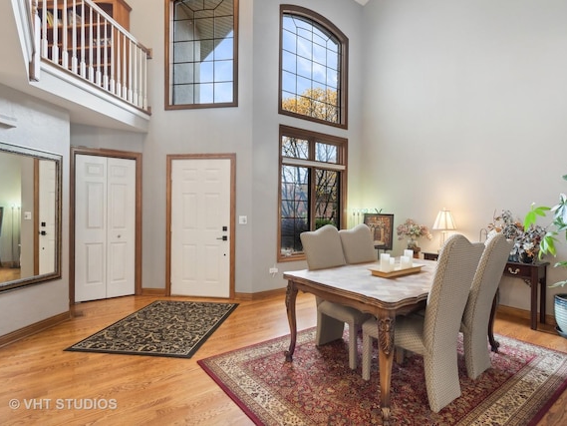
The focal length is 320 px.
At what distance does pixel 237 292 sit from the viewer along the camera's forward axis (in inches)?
177

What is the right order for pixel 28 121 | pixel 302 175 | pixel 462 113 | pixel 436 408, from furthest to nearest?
pixel 302 175 → pixel 462 113 → pixel 28 121 → pixel 436 408

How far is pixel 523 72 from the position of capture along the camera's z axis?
3723 mm

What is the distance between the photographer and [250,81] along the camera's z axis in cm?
445

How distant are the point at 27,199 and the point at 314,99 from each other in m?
4.13

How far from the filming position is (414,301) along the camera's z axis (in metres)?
1.99

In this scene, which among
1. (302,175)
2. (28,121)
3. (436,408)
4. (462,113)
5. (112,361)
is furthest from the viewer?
(302,175)

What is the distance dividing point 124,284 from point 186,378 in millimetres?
2702

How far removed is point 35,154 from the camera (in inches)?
131

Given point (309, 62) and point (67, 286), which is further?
point (309, 62)

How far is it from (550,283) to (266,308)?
333 centimetres

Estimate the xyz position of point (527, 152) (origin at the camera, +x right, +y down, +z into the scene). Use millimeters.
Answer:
(2900, -723, 3667)

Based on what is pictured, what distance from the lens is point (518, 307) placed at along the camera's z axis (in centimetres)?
374

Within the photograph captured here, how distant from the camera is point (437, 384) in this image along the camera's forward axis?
1.97m

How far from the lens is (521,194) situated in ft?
12.2

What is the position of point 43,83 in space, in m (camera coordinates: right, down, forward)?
(-2.22, -1.20, 3.01)

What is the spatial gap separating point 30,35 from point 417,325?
12.1 ft

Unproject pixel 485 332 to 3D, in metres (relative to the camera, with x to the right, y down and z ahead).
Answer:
(1.59, 0.94, 2.43)

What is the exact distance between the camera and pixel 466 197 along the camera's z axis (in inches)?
166

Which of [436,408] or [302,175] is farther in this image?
[302,175]

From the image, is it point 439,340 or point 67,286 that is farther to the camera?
point 67,286

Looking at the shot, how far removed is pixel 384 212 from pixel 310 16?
3417 mm

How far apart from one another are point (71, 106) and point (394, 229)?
4623 millimetres
